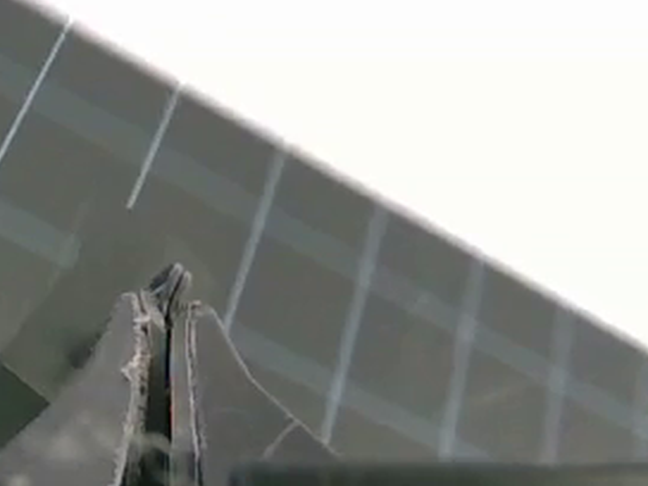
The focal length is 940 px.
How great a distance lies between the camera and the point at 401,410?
77.7cm

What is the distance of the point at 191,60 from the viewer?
0.763 m

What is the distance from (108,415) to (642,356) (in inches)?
36.54

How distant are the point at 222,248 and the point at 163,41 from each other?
0.581 ft

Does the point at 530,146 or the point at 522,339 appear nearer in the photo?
the point at 530,146

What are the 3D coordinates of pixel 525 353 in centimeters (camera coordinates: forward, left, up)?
(87.5, -17.6, -9.8)

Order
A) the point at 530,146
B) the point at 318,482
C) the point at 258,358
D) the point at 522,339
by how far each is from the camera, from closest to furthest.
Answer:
1. the point at 318,482
2. the point at 258,358
3. the point at 530,146
4. the point at 522,339

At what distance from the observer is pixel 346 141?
81.0 centimetres

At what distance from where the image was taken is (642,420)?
923 millimetres

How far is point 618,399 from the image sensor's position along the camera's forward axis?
917 mm

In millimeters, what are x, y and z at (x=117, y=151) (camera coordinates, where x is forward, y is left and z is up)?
(718, 162, 72)

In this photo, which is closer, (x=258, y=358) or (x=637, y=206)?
(x=258, y=358)

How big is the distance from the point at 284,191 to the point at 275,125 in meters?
0.062

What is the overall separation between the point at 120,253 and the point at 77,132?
10.3 centimetres

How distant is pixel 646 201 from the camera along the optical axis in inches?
31.54

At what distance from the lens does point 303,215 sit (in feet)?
2.606

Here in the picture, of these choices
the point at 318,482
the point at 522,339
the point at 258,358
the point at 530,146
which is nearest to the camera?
the point at 318,482

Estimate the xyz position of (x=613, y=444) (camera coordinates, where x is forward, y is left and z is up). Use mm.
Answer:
(893, -256, -180)

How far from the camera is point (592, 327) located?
0.935 meters

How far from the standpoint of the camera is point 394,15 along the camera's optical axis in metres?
0.682

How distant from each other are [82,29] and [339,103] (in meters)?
0.219

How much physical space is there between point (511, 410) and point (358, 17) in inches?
14.50

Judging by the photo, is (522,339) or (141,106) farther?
(522,339)
